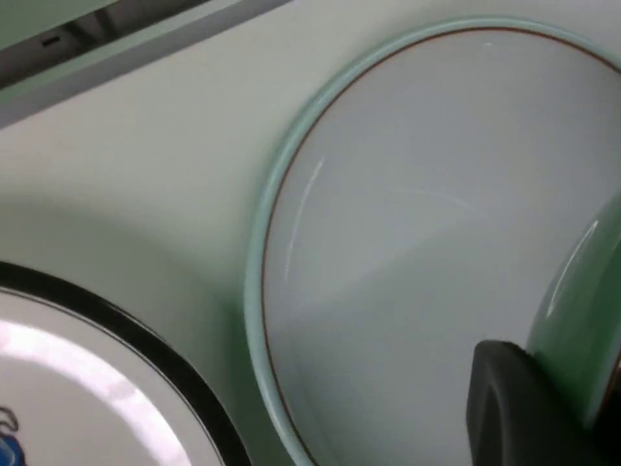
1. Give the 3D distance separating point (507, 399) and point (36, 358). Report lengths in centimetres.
13.4 cm
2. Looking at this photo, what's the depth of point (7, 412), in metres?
0.169 m
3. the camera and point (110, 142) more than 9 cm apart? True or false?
true
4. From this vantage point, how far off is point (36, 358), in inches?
6.6 in
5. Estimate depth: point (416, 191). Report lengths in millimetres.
209 mm
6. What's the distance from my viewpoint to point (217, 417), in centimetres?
17.2 cm
